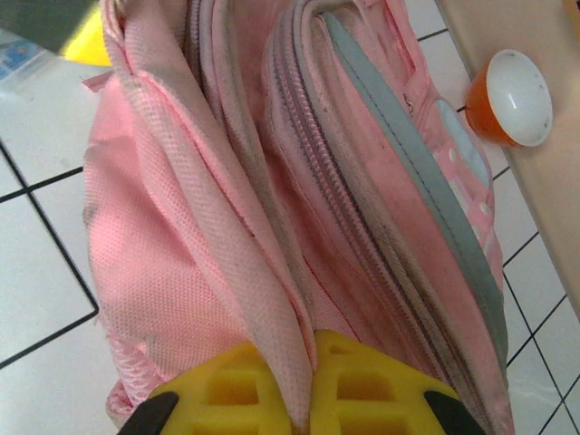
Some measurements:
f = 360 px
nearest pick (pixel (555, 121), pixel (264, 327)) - pixel (264, 327)
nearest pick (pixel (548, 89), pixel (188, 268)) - pixel (188, 268)
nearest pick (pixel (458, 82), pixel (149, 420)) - pixel (149, 420)
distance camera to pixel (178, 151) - 7.1 centimetres
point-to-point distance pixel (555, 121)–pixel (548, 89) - 4.2 centimetres
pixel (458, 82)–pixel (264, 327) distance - 49.2 centimetres
